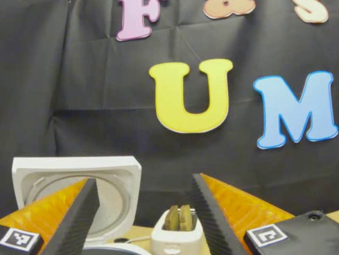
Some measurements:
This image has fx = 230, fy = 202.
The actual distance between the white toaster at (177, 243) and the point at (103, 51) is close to 97.4 centimeters.
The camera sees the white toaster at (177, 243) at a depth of 48.8 centimeters.
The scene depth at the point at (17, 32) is 76.4 centimeters.
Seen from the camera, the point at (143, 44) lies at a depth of 94.4 centimeters.
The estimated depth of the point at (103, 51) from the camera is 99.8 centimeters.
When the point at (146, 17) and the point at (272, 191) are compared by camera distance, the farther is the point at (146, 17).
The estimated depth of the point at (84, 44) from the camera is 103.9 centimeters.
